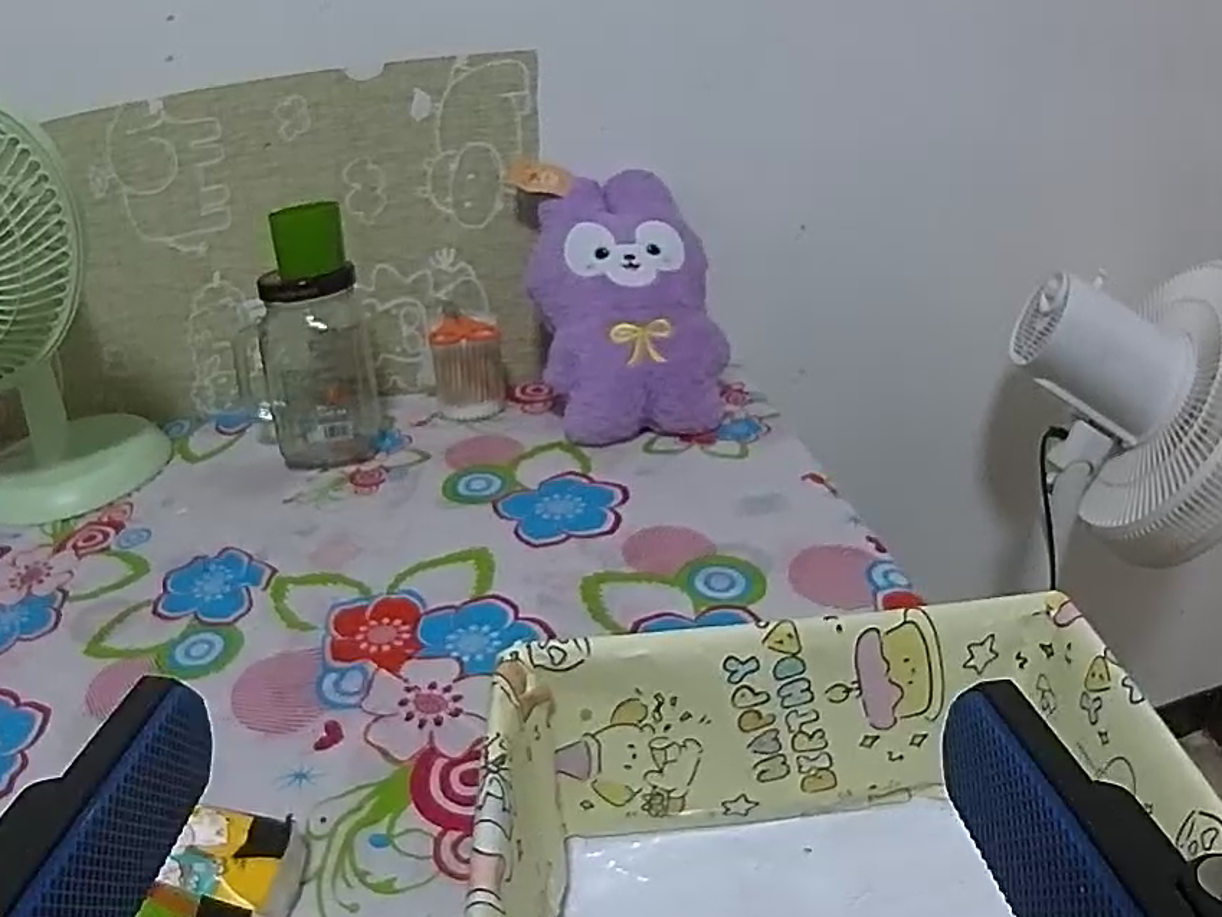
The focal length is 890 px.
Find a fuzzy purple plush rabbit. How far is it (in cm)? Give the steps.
Pixel: (618, 275)
Endpoints: (547, 322), (704, 293)
Apparent size = √((704 − 547)² + (322 − 293)²) = 160 px
Actual size ≈ 12.0 cm
Depth = focal length × actual size / apparent size = 890 × 12.0 / 160 = 66.8 cm
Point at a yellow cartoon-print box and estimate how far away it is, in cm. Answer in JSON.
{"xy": [834, 710], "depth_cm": 27.7}
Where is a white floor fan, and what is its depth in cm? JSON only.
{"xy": [1185, 392], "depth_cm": 62.4}
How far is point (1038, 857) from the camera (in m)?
0.079
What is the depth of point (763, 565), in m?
0.482
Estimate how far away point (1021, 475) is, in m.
0.884
